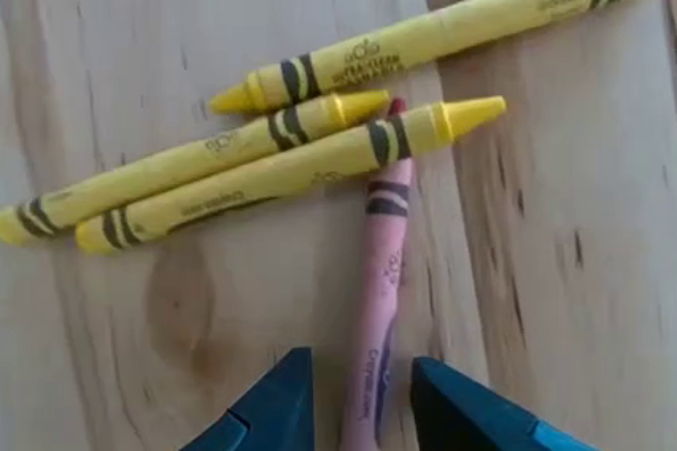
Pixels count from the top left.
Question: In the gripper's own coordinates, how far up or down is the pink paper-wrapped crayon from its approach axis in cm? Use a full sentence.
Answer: Seen from the wrist camera, the pink paper-wrapped crayon sits off the gripper axis vertically, at 0.5 cm up.

